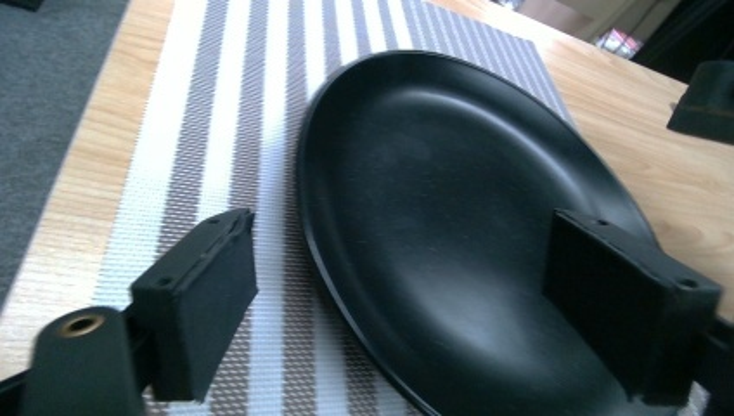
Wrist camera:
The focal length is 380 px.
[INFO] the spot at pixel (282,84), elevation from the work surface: 0.0 inches
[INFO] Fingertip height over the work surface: 2.1 inches
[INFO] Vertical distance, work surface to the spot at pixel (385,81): 0.8 inches
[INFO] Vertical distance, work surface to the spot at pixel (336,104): 0.9 inches
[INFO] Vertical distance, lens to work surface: 5.5 inches
